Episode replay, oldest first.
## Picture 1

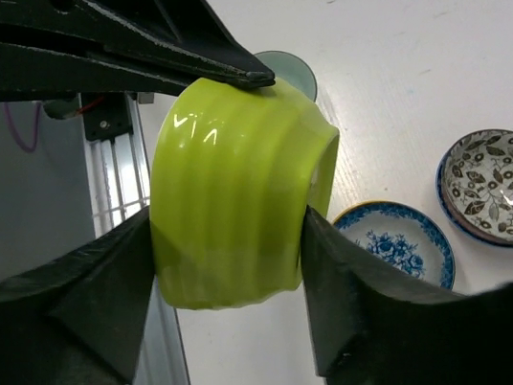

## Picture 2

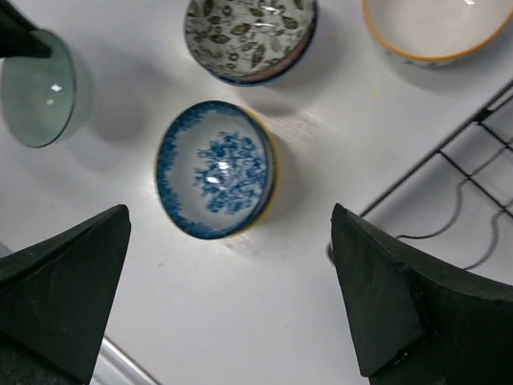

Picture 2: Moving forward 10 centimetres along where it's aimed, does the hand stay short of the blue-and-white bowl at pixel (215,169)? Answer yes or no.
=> Yes
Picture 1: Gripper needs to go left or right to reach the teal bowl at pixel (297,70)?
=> Right
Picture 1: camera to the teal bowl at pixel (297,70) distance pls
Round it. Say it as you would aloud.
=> Forty-five centimetres
